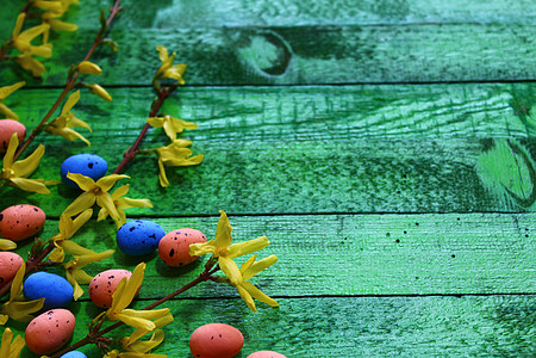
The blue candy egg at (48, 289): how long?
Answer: 2.7 cm.
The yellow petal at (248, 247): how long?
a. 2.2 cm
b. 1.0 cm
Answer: a
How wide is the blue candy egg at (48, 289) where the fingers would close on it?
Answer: 1.9 cm.
